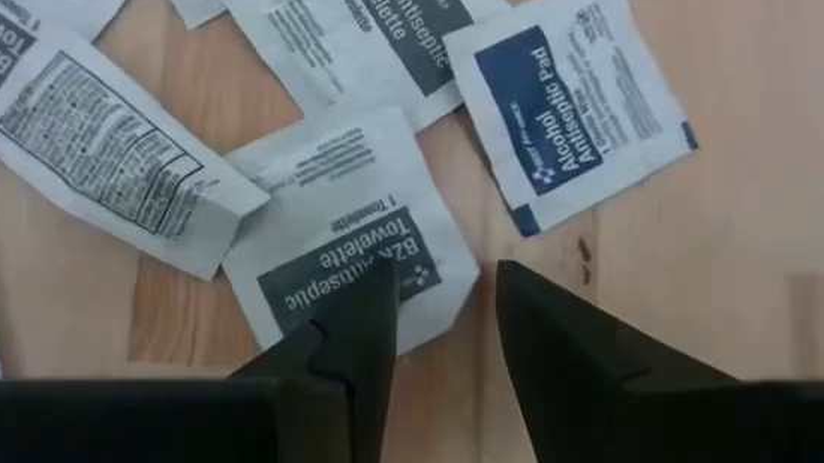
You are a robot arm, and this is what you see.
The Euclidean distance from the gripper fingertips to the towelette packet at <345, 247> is 2.4 centimeters.
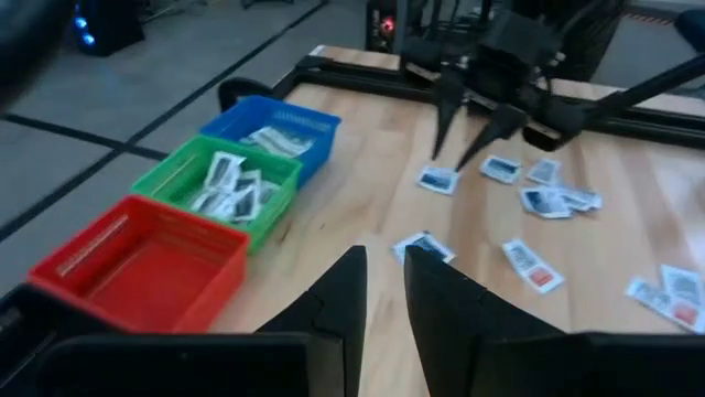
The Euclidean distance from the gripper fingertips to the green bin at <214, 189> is 35.4 centimeters.
